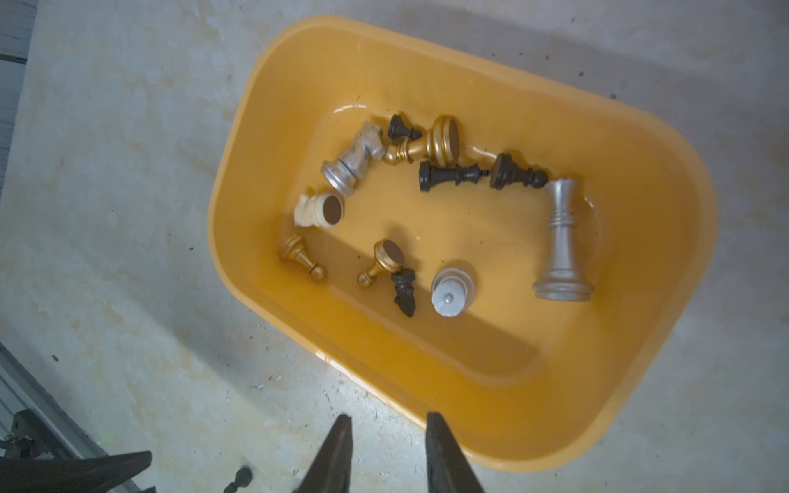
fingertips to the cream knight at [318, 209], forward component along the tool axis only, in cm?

13.3 centimeters

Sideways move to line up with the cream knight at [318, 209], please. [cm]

5.4 centimeters left

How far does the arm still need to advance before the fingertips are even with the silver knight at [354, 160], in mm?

140 millimeters

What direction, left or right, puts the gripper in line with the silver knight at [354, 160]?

left

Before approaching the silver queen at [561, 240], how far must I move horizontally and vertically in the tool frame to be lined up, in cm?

9.9 centimeters right, 2.4 centimeters up

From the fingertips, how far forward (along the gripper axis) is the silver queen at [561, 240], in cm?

8.7 centimeters

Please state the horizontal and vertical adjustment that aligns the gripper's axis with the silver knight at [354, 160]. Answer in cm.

2.7 centimeters left, 5.8 centimeters up

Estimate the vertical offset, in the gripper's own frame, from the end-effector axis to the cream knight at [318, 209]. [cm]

2.7 centimeters up

